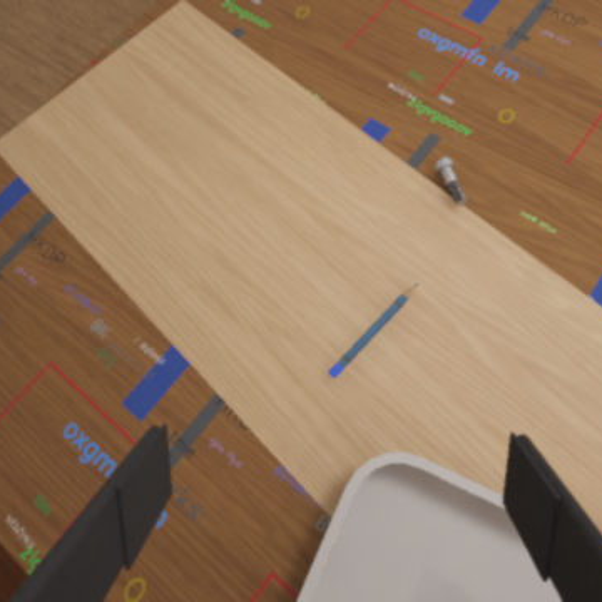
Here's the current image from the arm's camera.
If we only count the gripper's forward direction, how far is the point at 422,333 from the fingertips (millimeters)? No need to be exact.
251 millimeters.
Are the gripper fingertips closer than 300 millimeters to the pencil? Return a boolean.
True
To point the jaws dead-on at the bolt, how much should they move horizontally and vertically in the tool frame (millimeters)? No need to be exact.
96 millimeters right / 76 millimeters up.
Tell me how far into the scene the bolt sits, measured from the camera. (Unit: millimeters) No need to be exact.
398 millimeters.
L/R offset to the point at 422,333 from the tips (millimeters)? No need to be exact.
67 millimeters right.
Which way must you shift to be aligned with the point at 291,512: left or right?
Left.
